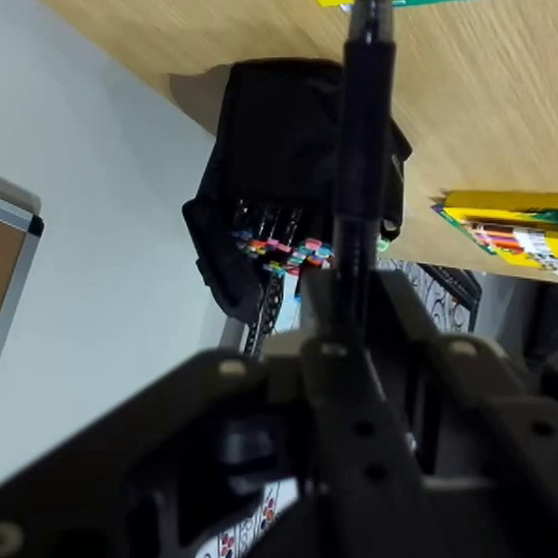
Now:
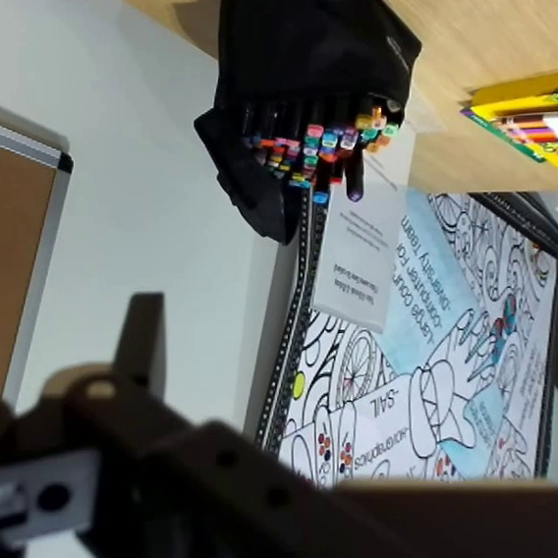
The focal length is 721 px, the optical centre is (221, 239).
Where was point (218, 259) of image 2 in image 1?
[173, 321]
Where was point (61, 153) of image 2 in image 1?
[33, 216]
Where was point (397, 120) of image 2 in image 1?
[391, 236]
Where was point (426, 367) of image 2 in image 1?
hidden
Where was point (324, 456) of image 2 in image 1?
hidden
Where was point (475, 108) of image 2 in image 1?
[448, 209]
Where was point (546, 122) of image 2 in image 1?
[515, 235]
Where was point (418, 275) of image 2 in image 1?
hidden
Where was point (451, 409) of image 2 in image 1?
hidden
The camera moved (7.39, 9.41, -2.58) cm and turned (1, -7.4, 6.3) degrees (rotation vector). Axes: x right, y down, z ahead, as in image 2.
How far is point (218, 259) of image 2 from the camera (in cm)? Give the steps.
Match in image 1: (173, 321)
Lens distortion: small
Corrected for the turn = (173, 321) rotated by (-1, 7.4, -6.3) degrees = (276, 333)
Parallax in y = 333 − 259 = 74 px
Pixels from centre = 333 − 239 = 94 px
Depth = (focal length × move down − pixels from centre × move ahead) / parallax = (721 × 9.41 − 94 × (-2.58)) / 74 = (6784.61 − (-242.52)) / 74 = 7027.13 / 74 = 95.0 cm
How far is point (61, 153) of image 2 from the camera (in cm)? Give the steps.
Match in image 1: (33, 216)
Lens distortion: small
Corrected for the turn = (33, 216) rotated by (-1, 7.4, -6.3) degrees = (129, 244)
Parallax in y = 244 − 153 = 91 px
Pixels from centre = 244 − 239 = 5 px
Depth = (focal length × move down − pixels from centre × move ahead) / parallax = (721 × 9.41 − 5 × (-2.58)) / 91 = (6784.61 − (-12.9)) / 91 = 6797.51 / 91 = 74.7 cm
